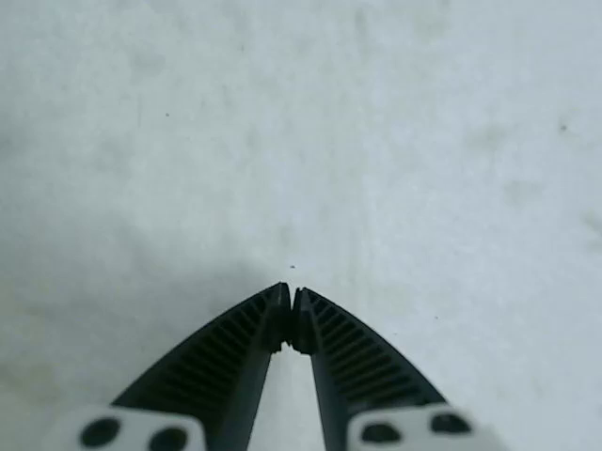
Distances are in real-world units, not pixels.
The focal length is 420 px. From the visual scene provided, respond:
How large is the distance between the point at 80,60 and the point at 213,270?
7.7 centimetres

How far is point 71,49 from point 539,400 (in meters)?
0.200

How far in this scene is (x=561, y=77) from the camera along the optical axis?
0.554 feet

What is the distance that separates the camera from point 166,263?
134mm

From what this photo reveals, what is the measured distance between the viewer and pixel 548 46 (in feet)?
0.554

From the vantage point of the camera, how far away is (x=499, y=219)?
159mm

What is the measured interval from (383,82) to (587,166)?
8.9 cm

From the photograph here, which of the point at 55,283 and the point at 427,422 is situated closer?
the point at 427,422

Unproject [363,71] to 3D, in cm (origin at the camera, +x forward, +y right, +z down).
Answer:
(15.2, 1.8, -5.5)

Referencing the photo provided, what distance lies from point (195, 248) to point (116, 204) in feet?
0.090

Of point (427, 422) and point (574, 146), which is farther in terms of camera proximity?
point (574, 146)

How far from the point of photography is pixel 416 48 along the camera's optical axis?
0.515 ft

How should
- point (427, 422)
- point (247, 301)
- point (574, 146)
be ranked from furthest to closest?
1. point (574, 146)
2. point (247, 301)
3. point (427, 422)

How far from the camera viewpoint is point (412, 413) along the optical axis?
78 millimetres

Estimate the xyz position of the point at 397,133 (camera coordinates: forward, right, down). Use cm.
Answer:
(15.3, 3.1, -3.3)

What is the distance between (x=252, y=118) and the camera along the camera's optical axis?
0.468 feet

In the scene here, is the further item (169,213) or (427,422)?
(169,213)

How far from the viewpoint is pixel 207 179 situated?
13.8 cm

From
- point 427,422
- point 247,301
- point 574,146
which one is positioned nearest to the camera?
point 427,422

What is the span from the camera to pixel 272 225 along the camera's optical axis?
0.464 feet

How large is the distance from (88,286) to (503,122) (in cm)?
15.5

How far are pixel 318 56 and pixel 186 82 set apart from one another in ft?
0.151

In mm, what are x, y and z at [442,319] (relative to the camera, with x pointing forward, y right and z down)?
(151, 46, 34)
